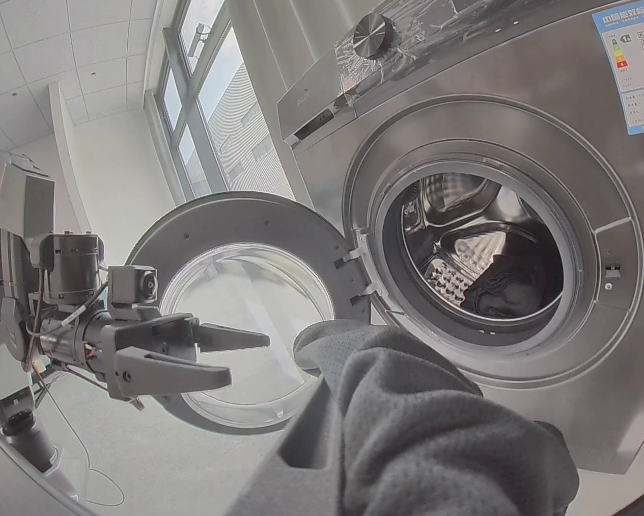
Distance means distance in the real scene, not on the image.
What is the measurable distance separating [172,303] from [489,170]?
48.3 cm

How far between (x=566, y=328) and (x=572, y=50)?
1.017ft

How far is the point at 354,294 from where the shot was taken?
0.480 metres

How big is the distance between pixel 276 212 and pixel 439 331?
0.344m

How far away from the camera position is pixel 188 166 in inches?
127.78

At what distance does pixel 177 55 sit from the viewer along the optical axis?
2.072m

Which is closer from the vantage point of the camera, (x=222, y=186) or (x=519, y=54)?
(x=519, y=54)

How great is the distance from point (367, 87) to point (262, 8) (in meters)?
1.007

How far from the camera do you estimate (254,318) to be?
1.471ft

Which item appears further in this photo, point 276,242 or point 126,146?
point 126,146

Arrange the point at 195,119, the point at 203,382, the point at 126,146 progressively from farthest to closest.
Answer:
1. the point at 126,146
2. the point at 195,119
3. the point at 203,382

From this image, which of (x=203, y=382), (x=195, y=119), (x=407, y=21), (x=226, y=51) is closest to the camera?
(x=203, y=382)

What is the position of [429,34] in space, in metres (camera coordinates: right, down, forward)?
(0.107, -0.232, 0.202)

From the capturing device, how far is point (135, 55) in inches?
84.36

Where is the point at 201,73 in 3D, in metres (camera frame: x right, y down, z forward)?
(-1.119, -1.586, 1.925)

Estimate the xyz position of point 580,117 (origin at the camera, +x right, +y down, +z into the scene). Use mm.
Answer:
(225, -118, 144)

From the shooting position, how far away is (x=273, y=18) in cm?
81.6

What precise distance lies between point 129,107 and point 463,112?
452.4cm

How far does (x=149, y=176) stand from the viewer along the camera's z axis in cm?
326.2

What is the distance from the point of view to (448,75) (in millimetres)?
219

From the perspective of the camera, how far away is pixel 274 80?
1.008m

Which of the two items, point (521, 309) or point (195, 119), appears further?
point (195, 119)

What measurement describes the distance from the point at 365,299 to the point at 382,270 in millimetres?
63
